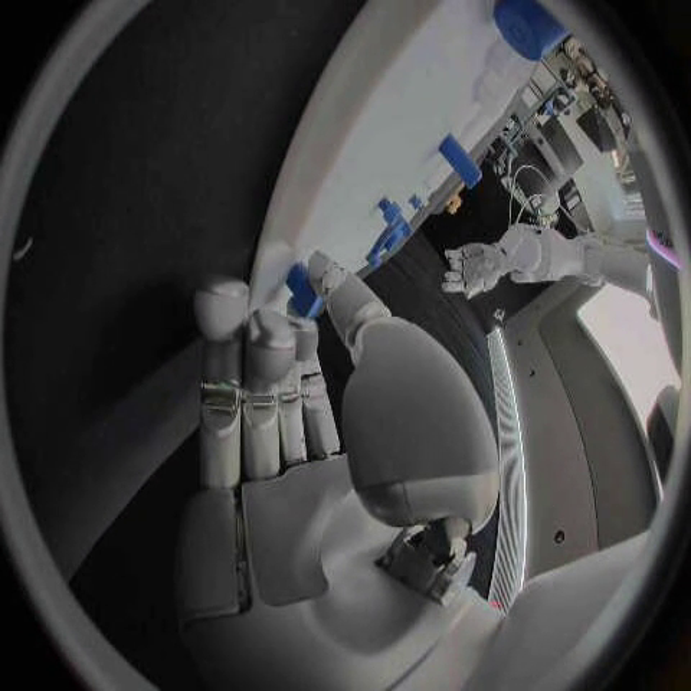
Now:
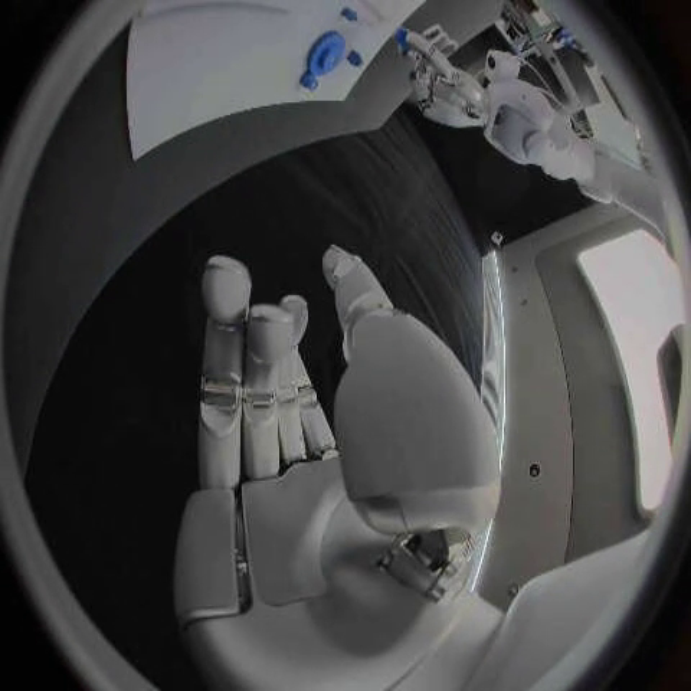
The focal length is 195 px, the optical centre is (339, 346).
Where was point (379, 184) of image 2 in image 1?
[393, 293]
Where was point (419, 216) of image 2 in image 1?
[430, 316]
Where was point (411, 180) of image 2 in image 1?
[419, 281]
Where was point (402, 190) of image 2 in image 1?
[413, 294]
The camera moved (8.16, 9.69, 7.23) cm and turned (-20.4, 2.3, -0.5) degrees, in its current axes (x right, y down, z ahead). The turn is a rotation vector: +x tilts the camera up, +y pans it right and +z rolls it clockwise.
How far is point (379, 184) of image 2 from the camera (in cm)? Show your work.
In image 1: (393, 293)
Lens distortion: too large to triangulate
Estimated depth ≈ 111.8 cm
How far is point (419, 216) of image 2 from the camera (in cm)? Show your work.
In image 1: (430, 316)
Lens distortion: too large to triangulate
Estimated depth ≈ 137.4 cm
